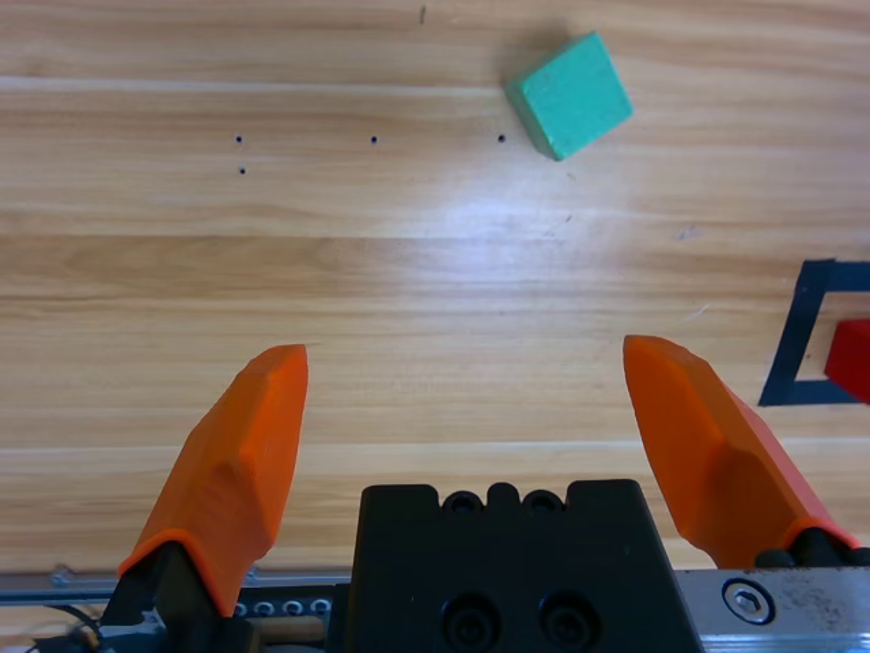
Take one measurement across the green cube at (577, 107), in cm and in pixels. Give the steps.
Actual span ≈ 4.2 cm
Opposite edges: (546, 57), (597, 138)
Apparent span = √((597 − 546)² + (138 − 57)²) = 96 px
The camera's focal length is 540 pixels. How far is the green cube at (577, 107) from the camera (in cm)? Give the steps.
Depth = focal length × actual span / apparent span = 540 × 4.2 / 96 = 23.6 cm
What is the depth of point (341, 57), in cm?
26.2
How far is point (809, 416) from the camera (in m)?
0.367
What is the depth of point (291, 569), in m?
0.398
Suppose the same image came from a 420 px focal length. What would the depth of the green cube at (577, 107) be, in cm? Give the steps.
Depth = focal length × actual span / apparent span = 420 × 4.2 / 96 = 18.4 cm
